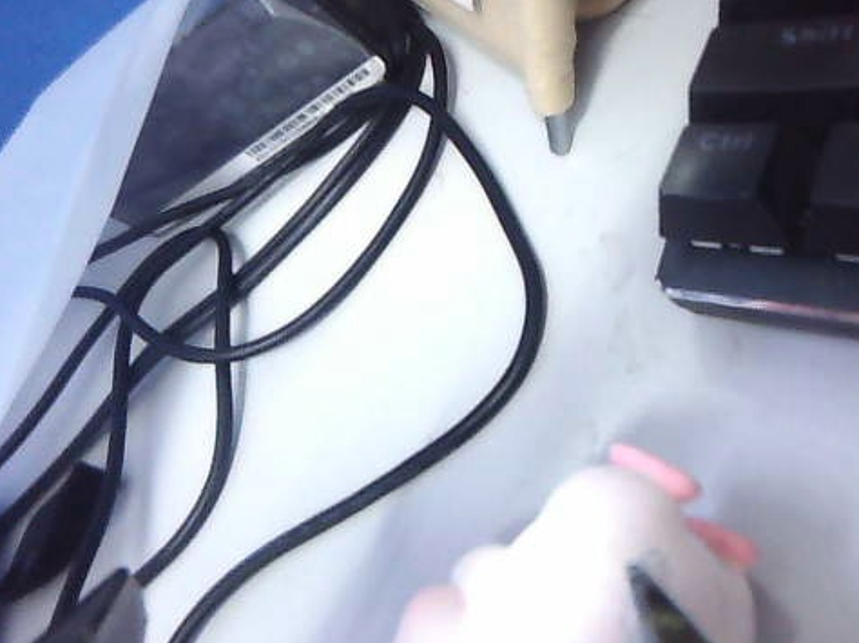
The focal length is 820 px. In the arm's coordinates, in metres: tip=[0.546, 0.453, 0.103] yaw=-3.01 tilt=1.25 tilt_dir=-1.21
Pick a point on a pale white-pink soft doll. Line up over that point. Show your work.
Pale white-pink soft doll: at (533, 614)
Spot straight below the gripper: (511, 626)
Gap right in the image ≈ 0.004 m
Gap up in the image ≈ 0.001 m
Image right, in the arm's axes = (cos(yaw), sin(yaw)) = (cos(-3.01), sin(-3.01)) = (-0.991, -0.131)
Image up, in the arm's axes = (-sin(yaw), cos(yaw)) = (0.131, -0.991)
Move = gap right · image right + gap up · image up = 0.004 · (-0.991, -0.131) + 0.001 · (0.131, -0.991) = (-0.004, -0.002) m
Target = tip + move = (0.546, 0.453) + (-0.004, -0.002) = (0.542, 0.451) m
Distance to move = √((-0.004)² + (-0.002)²) = 0.004 m
Lined up before the move (within 0.02 m)? 0.004 < 0.02, so yes
